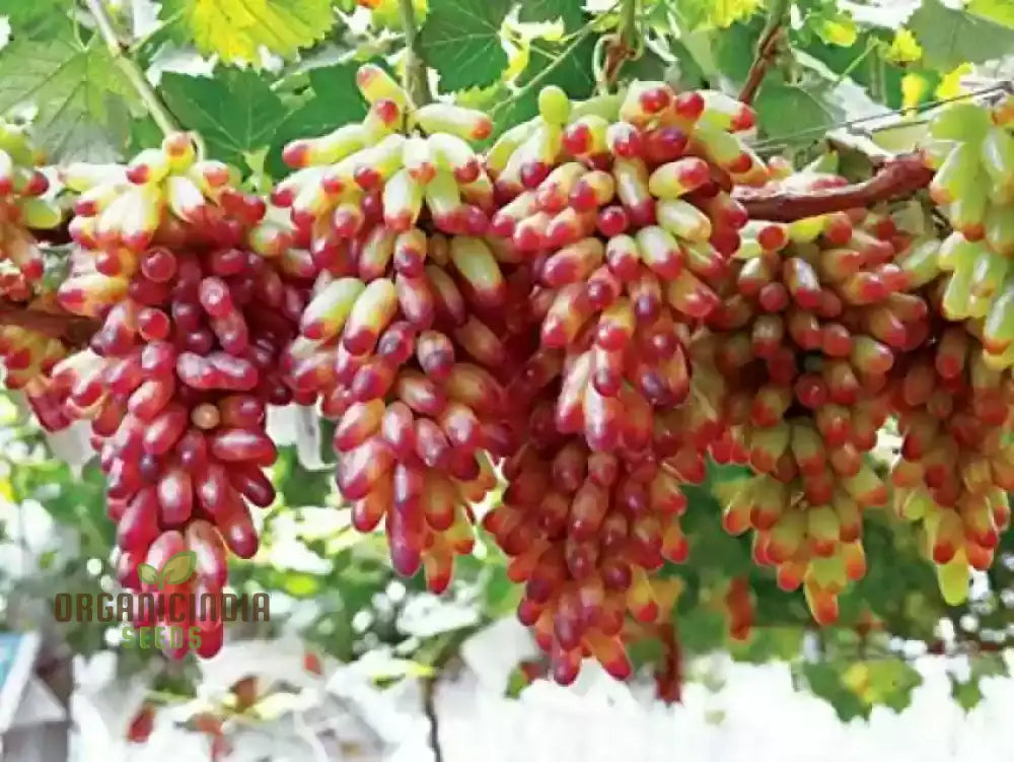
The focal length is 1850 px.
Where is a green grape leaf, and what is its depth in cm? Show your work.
Position in the image: (812, 102)
Opposite edges: (755, 108), (886, 107)
Size in the image = sqrt((886 - 755)**2 + (108 - 107)**2) = 131 px
Real size ~ 10.5 cm
Distance = focal length * real size / size in the image = 1850 * 10.5 / 131 = 148.3 cm
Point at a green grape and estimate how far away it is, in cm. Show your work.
Position in the image: (956, 174)
Opposite edges: (937, 202), (976, 142)
Size in the image = sqrt((976 - 937)**2 + (202 - 142)**2) = 72 px
Real size ~ 3.8 cm
Distance = focal length * real size / size in the image = 1850 * 3.8 / 72 = 97.6 cm
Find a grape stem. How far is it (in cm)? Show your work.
Position in the image: (840, 197)
Opposite edges: (746, 209), (931, 175)
Size in the image = sqrt((931 - 746)**2 + (209 - 175)**2) = 188 px
Real size ~ 10.6 cm
Distance = focal length * real size / size in the image = 1850 * 10.6 / 188 = 104.3 cm
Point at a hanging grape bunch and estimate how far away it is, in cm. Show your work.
Position in the image: (610, 346)
Opposite edges: (570, 679), (643, 82)
Size in the image = sqrt((643 - 570)**2 + (679 - 82)**2) = 601 px
Real size ~ 31.9 cm
Distance = focal length * real size / size in the image = 1850 * 31.9 / 601 = 98.2 cm
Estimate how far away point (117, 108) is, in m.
1.415
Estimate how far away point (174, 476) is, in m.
0.989
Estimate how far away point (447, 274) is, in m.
0.988
